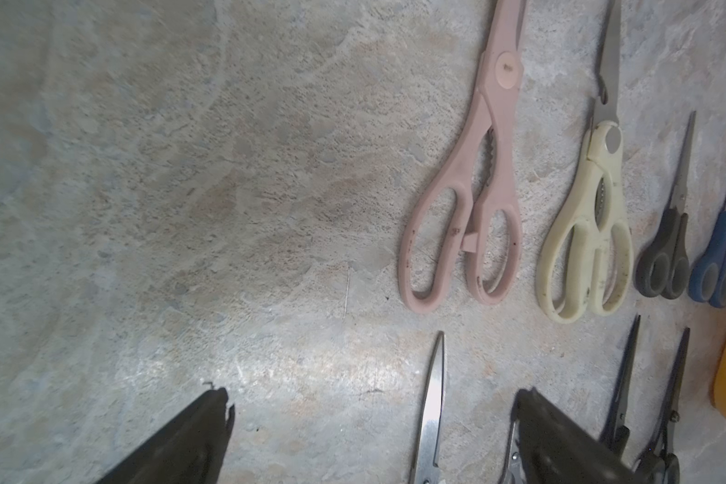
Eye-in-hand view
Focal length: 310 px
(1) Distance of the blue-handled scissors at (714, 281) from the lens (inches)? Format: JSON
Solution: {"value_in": 10.5}
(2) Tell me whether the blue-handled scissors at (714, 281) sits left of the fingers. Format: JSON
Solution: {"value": false}
